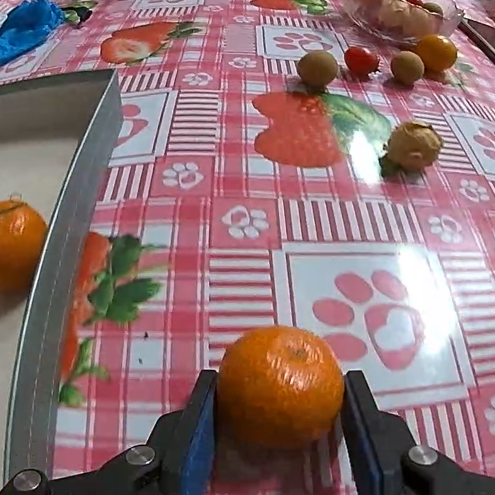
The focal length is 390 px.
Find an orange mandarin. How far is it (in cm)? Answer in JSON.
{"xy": [281, 385], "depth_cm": 9.8}
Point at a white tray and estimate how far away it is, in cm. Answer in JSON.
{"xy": [82, 183], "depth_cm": 14.2}
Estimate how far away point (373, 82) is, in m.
0.247
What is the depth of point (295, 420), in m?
0.097
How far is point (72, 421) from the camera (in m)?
0.114
